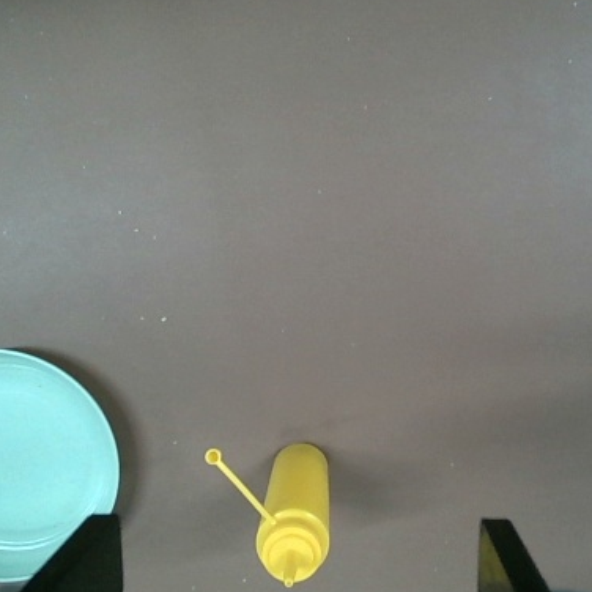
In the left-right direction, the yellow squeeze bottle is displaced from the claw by 2.2 cm left.
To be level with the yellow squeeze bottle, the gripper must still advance 21.0 cm.
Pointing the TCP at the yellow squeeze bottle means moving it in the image down.
